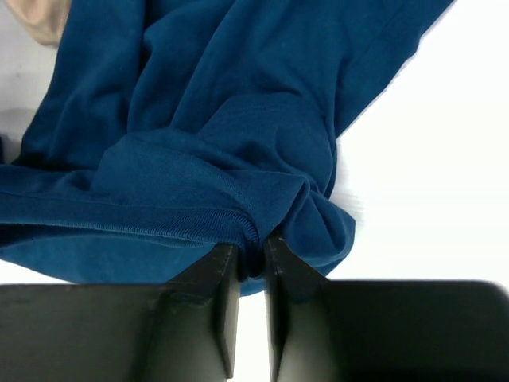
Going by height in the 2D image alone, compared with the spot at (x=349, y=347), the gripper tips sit higher.
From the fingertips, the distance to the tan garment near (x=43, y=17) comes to 205 millimeters.
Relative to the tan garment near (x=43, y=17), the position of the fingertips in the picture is lower.
